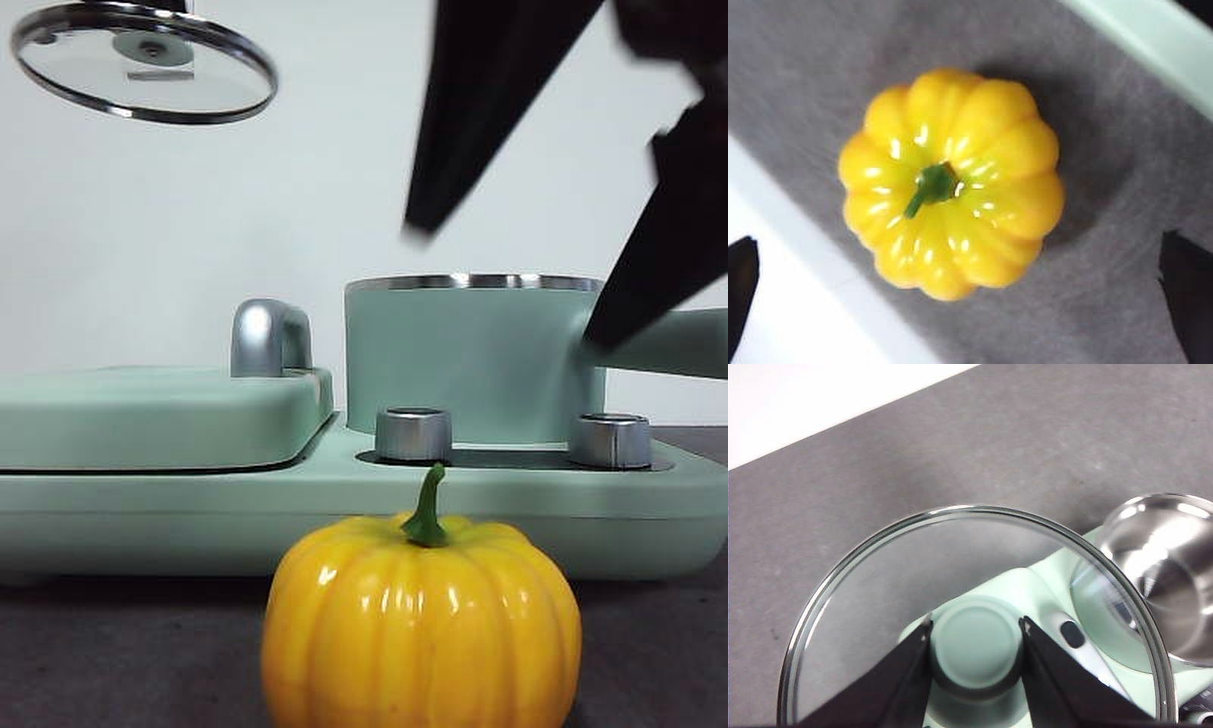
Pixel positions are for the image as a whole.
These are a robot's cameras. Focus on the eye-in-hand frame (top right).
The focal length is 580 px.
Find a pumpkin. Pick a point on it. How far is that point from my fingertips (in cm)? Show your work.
Where the fingertips would meet: pixel (963, 254), depth ≈ 12.3 cm
Pumpkin: pixel (951, 183), depth ≈ 19.4 cm
Forward = object depth - fingertip depth = 19.4 - 12.3 = 7.1 cm
Right of the fingertips ≈ -0.3 cm
Down from the fingertips ≈ -0.6 cm
Distance = sqrt(forward^2 + right^2 + down^2) = sqrt(7.1^2 + (-0.3)^2 + (-0.6)^2) = 7.1 cm
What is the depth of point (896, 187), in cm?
20.2
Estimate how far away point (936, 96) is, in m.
0.202
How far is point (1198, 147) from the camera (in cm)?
22.0
